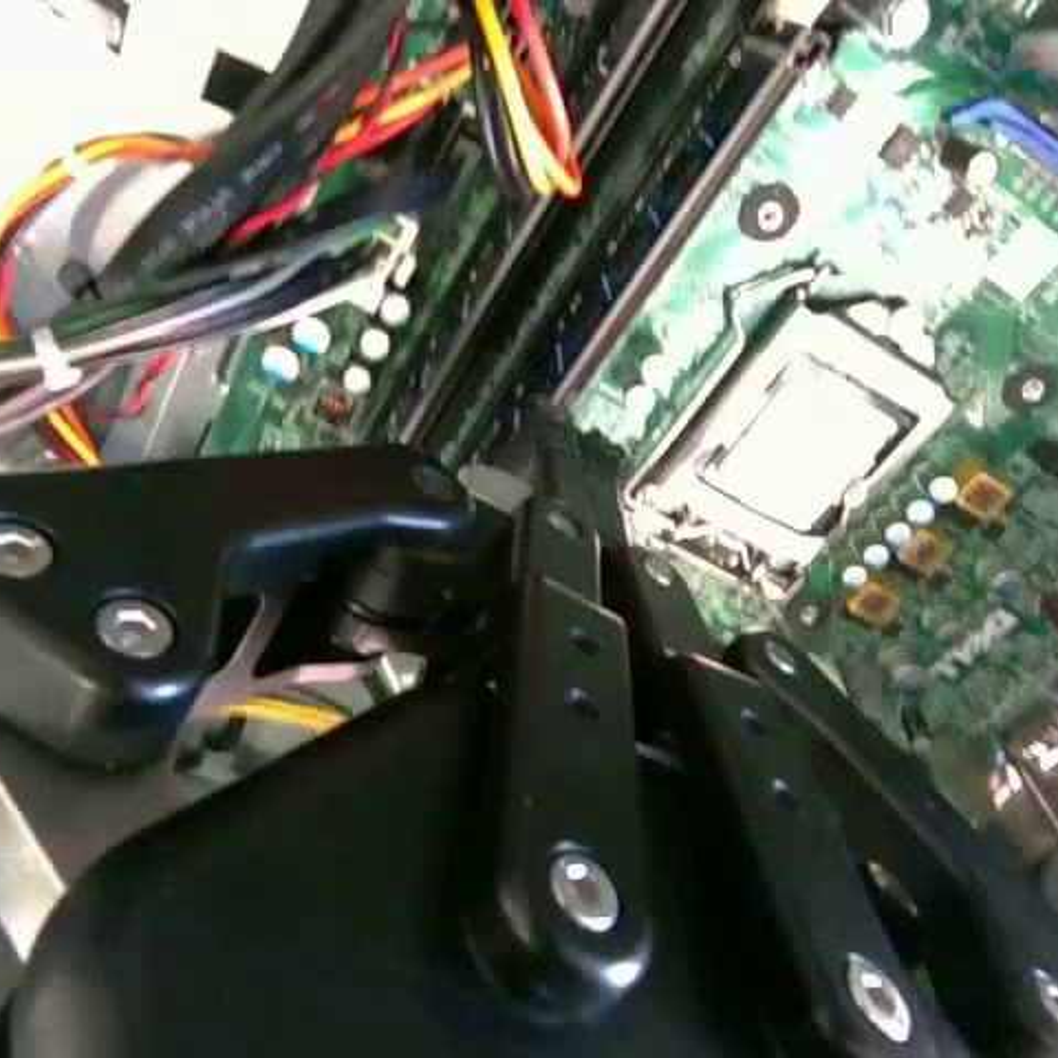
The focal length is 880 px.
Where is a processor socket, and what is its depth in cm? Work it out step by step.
Location: (818, 413)
Endpoints: (685, 554), (881, 342)
Apparent size = √((881 − 685)² + (554 − 342)²) = 289 px
Physical size ≈ 6.5 cm
Distance from the camera = focal length × physical size ÷ apparent size = 880 × 6.5 ÷ 289 = 19.8 cm
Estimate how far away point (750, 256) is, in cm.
17.6
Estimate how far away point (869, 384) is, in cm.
18.8
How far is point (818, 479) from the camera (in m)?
0.199
